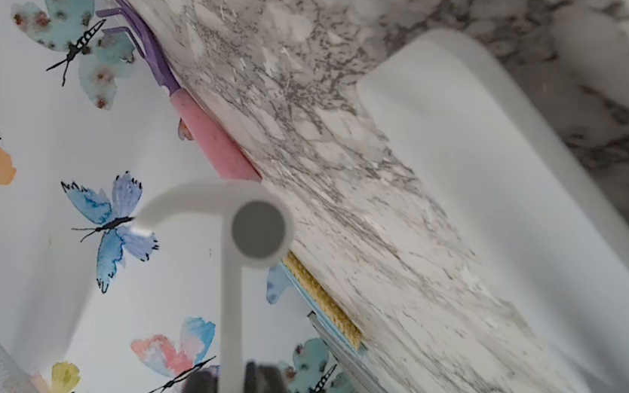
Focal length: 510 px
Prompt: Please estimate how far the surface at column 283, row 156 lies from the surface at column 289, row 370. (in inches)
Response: 20

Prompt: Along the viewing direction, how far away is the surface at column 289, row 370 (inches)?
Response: 30

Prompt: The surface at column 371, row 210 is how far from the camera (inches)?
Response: 10

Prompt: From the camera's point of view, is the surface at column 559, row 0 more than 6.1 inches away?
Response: No.

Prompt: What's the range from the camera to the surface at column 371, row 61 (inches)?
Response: 6

